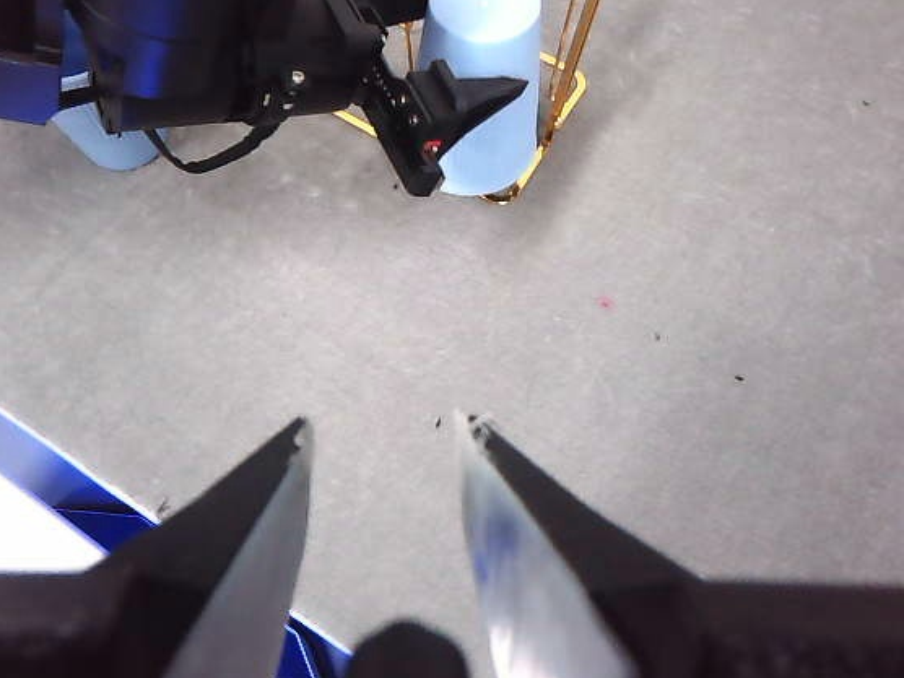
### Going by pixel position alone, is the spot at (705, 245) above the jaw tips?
yes

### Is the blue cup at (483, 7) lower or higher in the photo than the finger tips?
higher

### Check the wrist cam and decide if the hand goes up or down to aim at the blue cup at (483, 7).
up

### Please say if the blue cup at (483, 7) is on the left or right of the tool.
right

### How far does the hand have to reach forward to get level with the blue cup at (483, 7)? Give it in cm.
28.4

